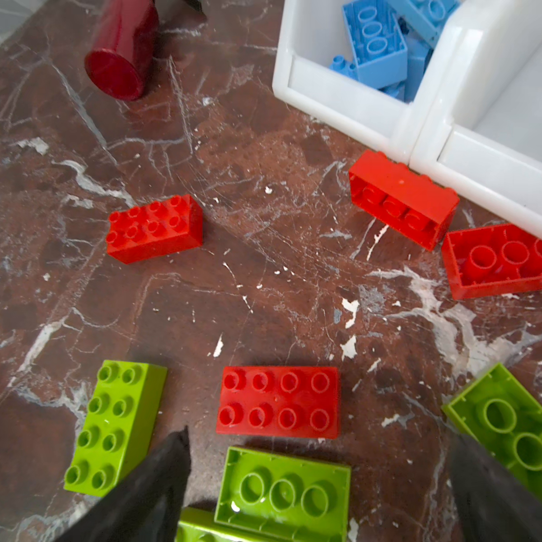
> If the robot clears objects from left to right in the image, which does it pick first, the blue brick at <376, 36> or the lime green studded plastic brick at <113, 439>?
The lime green studded plastic brick.
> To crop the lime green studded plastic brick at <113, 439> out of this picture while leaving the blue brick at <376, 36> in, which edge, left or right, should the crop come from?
Left.
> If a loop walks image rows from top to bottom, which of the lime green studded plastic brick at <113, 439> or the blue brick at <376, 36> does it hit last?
The lime green studded plastic brick.
